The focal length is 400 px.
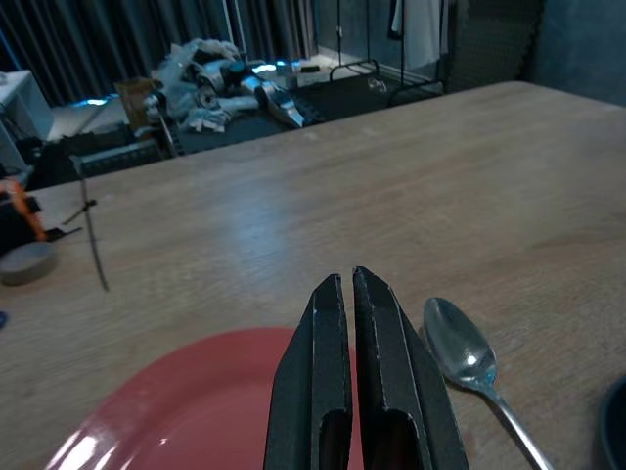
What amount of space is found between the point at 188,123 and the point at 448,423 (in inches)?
55.27

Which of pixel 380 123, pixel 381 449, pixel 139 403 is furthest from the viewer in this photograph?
pixel 380 123

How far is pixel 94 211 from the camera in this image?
46.6 cm

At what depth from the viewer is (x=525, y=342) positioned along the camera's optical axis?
264mm

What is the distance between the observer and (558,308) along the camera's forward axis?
11.20 inches

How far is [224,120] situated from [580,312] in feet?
4.163

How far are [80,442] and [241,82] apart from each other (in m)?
1.499

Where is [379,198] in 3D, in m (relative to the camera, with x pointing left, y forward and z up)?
(-0.066, 0.437, 0.045)

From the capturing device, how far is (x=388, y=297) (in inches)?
3.56

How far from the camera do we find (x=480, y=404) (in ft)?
0.755

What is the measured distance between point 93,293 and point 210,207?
0.502 feet

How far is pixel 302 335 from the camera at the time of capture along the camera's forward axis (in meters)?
0.081

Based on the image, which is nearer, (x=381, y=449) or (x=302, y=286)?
(x=381, y=449)

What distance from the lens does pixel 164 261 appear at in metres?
0.376

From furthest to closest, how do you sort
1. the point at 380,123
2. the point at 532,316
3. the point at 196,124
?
the point at 196,124 → the point at 380,123 → the point at 532,316

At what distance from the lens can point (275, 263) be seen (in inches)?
14.06

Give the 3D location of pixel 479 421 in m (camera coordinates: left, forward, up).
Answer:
(-0.089, 0.222, -0.100)

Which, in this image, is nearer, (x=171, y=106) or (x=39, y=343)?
(x=39, y=343)

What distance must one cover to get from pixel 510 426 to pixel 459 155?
362mm

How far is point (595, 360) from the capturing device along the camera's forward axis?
248 mm

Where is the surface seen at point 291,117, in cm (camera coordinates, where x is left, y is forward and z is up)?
(8.6, 129.4, 39.6)

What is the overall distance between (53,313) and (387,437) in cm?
35.4

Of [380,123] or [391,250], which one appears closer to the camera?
[391,250]
